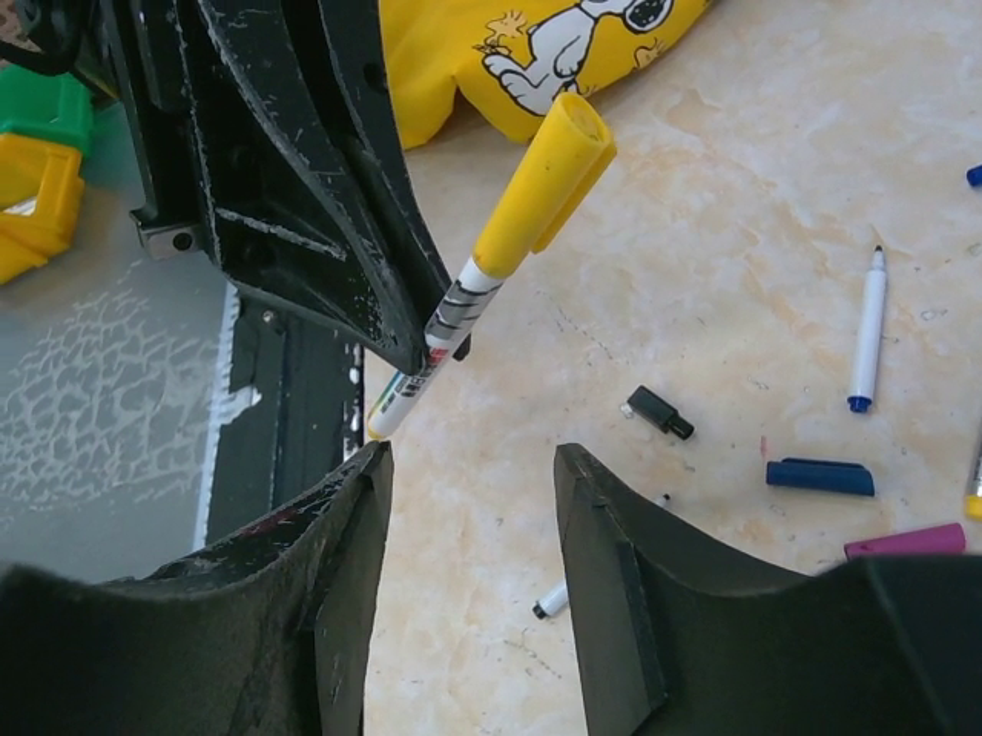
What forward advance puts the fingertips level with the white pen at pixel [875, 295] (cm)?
12.8cm.
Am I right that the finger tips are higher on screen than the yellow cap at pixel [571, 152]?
No.
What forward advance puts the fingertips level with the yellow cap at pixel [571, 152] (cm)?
1.3cm.
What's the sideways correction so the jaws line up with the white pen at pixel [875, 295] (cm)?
Right by 18.6cm.
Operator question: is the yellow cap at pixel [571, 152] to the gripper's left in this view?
No.
